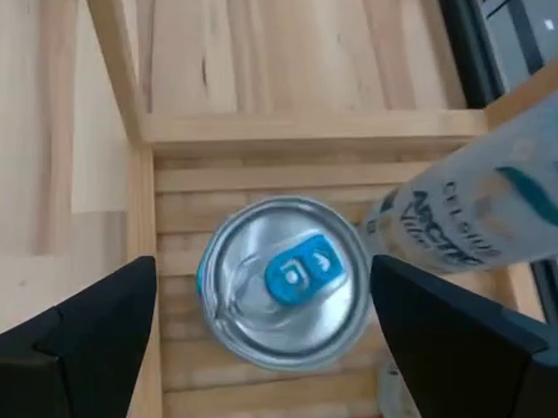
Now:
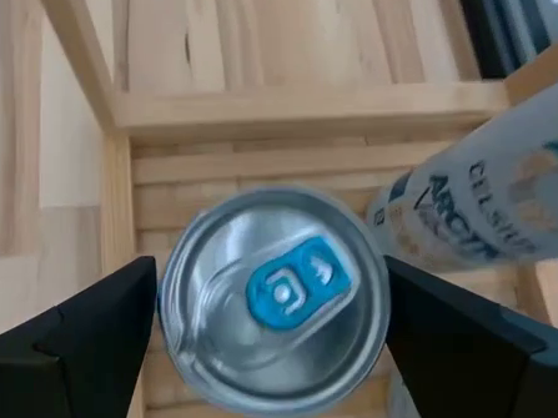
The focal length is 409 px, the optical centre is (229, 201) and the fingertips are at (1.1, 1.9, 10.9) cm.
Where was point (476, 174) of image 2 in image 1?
[449, 190]
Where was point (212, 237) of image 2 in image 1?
[238, 235]
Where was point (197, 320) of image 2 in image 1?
[228, 295]
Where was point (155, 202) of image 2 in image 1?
[173, 209]
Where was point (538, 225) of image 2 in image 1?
[494, 231]
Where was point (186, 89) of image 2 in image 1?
[203, 110]
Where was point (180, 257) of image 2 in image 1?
[214, 250]
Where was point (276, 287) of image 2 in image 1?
[287, 272]
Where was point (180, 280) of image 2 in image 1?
[214, 266]
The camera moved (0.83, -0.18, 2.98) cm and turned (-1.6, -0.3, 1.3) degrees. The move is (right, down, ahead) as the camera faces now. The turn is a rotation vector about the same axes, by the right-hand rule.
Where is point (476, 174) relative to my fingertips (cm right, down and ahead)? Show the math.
Match in image 1: (449, 190)
Lens distortion: small
With the camera's turn undone = (449, 190) rotated by (1.6, 0.3, -1.3) degrees = (452, 173)
Parallax in x = 452 - 476 = -24 px
Pixels from centre = 452 - 229 = 223 px
Depth = (focal length * move right - pixels from centre * move ahead) / parallax = (409 * 0.83 - 223 * 2.98) / (-24) = (339.47 - 664.54) / (-24) = -325.07 / (-24) = 13.5 cm
Right of the camera = (x - centre x) * depth / focal length = (476 - 229) * 13.5 / 409 = 8.2 cm
Down from the camera = (y - centre y) * depth / focal length = (174 - 201) * 13.5 / 409 = -0.9 cm
Offset = (right, down, depth) - fingertips = (8.2, -0.9, 13.5) - (1.1, 1.9, 10.9) = (7.1, -2.8, 2.6) cm
Would closing now pinch that exact spot? no
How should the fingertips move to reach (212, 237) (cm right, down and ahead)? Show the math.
Match in image 1: (238, 235)
Lens distortion: small
With the camera's turn undone = (238, 235) rotated by (1.6, 0.3, -1.3) degrees = (241, 223)
Parallax in x = 241 - 212 = 29 px
Pixels from centre = 241 - 229 = 12 px
Depth = (focal length * move right - pixels from centre * move ahead) / parallax = (409 * 0.83 - 12 * 2.98) / 29 = (339.47 - 35.76) / 29 = 303.71 / 29 = 10.5 cm
Right of the camera = (x - centre x) * depth / focal length = (212 - 229) * 10.5 / 409 = -0.4 cm
Down from the camera = (y - centre y) * depth / focal length = (237 - 201) * 10.5 / 409 = 0.9 cm
Offset = (right, down, depth) - fingertips = (-0.4, 0.9, 10.5) - (1.1, 1.9, 10.9) = (-1.5, -1.0, -0.4) cm
Would closing now pinch that exact spot? maybe
